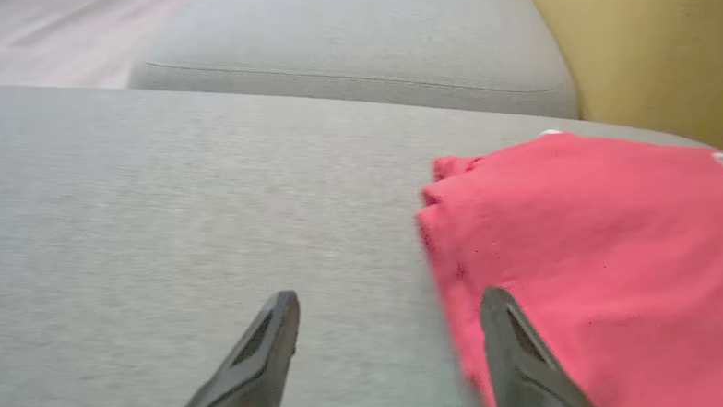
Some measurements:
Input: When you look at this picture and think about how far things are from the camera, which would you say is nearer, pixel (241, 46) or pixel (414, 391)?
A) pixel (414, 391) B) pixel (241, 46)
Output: A
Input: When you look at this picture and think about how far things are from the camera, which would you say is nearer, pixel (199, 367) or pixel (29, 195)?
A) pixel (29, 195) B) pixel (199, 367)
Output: B
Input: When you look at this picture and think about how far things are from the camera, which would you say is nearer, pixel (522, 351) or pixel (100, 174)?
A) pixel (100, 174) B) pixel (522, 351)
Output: B
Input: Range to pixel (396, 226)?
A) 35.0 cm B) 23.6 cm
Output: B
